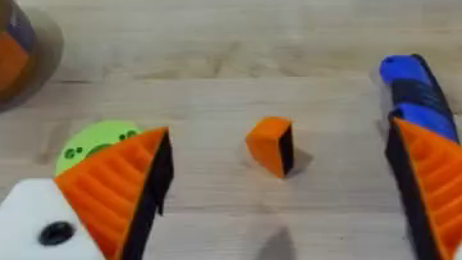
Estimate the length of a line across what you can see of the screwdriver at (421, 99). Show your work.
Physical size ≈ 5.5 cm
Edges: (386, 117), (441, 89)
Size in the image = sqrt((441 - 386)^2 + (117 - 89)^2) = 62 px
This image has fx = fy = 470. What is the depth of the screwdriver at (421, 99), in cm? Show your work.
Depth = focal length * physical size / size in the image = 470 * 5.5 / 62 = 41.7 cm
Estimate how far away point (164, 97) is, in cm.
47.2
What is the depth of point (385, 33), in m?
0.489
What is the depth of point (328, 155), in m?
0.430
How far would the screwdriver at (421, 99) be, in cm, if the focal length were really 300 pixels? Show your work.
Depth = focal length * physical size / size in the image = 300 * 5.5 / 62 = 26.6 cm
